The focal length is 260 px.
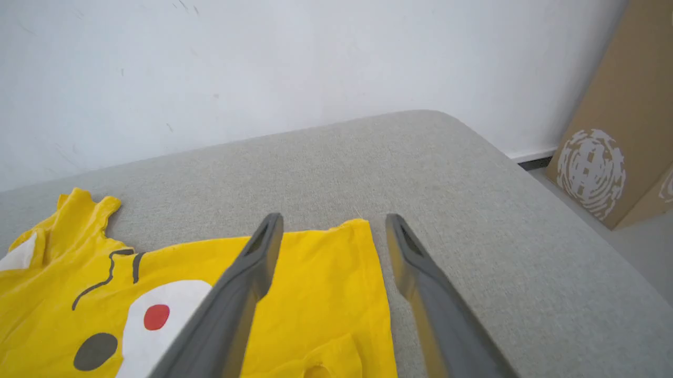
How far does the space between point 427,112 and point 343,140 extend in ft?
0.655

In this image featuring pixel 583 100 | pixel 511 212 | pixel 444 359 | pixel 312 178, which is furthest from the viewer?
pixel 583 100

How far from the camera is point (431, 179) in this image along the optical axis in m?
0.317

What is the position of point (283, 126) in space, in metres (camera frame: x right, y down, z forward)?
(-0.119, -0.144, 0.612)

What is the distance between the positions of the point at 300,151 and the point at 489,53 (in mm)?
506

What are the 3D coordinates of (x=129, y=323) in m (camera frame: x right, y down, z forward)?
(-0.171, 0.115, 0.210)

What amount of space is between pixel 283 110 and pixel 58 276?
0.461m

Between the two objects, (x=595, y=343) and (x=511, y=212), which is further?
(x=511, y=212)

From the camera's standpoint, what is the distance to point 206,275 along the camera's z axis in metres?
0.235

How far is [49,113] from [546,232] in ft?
2.858

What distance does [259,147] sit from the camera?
428 mm

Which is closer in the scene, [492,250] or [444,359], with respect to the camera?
[444,359]

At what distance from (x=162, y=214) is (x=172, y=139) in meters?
0.353

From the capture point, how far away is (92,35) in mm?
445

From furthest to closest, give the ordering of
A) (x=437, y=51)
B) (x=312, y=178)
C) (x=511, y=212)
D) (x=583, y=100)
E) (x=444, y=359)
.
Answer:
1. (x=583, y=100)
2. (x=437, y=51)
3. (x=312, y=178)
4. (x=511, y=212)
5. (x=444, y=359)

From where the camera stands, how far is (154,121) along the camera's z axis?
55.9 cm

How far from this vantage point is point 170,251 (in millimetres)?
244

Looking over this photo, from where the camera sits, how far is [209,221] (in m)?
0.293

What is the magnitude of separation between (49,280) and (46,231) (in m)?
0.070

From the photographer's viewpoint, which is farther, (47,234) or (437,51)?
(437,51)

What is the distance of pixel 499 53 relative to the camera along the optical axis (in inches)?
22.77

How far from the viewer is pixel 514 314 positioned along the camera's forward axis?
0.199 metres

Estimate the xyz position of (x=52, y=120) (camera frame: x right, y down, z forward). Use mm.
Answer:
(-596, -141, 521)
